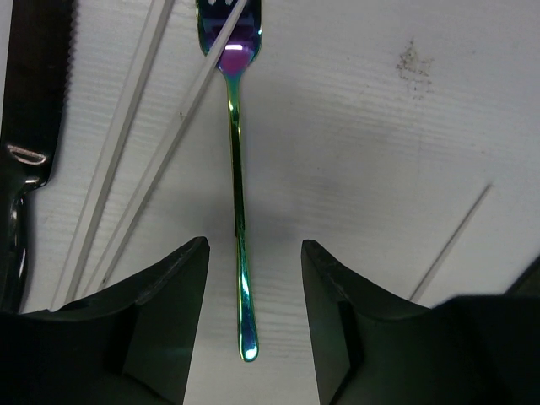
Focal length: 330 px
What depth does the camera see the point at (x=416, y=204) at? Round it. Somewhere near 16 centimeters.
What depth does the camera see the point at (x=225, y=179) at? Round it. Somewhere near 15 centimeters.
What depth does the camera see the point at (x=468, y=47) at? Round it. Somewhere near 13 centimeters.
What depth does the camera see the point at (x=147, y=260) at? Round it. Somewhere near 16 centimeters.
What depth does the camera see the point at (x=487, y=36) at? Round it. Somewhere near 13 centimeters.
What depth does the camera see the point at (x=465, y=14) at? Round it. Somewhere near 13 centimeters.
